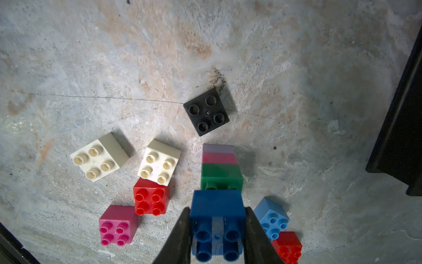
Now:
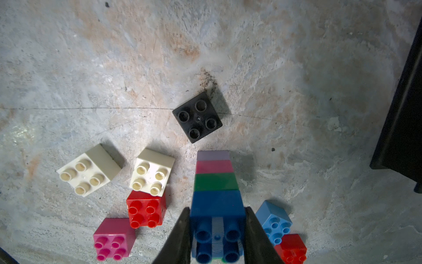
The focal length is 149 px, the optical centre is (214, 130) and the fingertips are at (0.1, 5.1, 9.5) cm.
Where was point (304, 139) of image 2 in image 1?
[304, 140]
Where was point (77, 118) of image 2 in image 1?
[91, 106]
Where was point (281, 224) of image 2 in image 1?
[278, 220]
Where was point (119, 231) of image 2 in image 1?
[124, 217]
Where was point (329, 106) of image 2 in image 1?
[329, 109]
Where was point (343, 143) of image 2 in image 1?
[342, 146]
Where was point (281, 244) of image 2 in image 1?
[278, 240]
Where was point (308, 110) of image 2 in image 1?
[309, 112]
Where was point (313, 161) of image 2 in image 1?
[312, 161]
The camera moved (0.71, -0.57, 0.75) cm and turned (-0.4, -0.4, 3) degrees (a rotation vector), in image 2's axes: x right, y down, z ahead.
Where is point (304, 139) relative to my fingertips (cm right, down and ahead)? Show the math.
In image 1: (304, 140)
Lens distortion: small
Without the rotation = (304, 140) rotated by (0.4, 0.4, -3) degrees = (306, 134)
Parallax in y = 134 - 139 = -5 px, too small to triangulate
Estimated depth ~ 15.9 cm
Right of the camera = (x - centre x) * depth / focal length = (304 - 214) * 15.9 / 149 = 9.6 cm
Down from the camera = (y - centre y) * depth / focal length = (139 - 130) * 15.9 / 149 = 1.0 cm
From the fingertips = (right, down, depth) - fingertips = (9.6, 1.0, 15.9) - (0.1, 5.1, 9.5) = (9.5, -4.1, 6.4) cm
Would the fingertips close on that exact spot? no
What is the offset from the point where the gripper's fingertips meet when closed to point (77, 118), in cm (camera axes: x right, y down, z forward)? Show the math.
In image 1: (91, 106)
Lens distortion: small
Without the rotation = (91, 106) rotated by (0.4, 0.4, -3) degrees = (92, 111)
Parallax in x = 92 - 77 = 15 px
Pixels from centre = 92 - 214 = -122 px
Depth = (focal length * move right - pixels from centre * move ahead) / parallax = (149 * 0.71 - (-122) * 0.75) / 15 = (105.79 - (-91.5)) / 15 = 197.29 / 15 = 13.2 cm
Right of the camera ~ -12.3 cm
Down from the camera ~ -1.0 cm
From the fingertips = (right, down, depth) - fingertips = (-12.3, -1.0, 13.2) - (0.1, 5.1, 9.5) = (-12.4, -6.1, 3.7) cm
Would the fingertips close on that exact spot? no
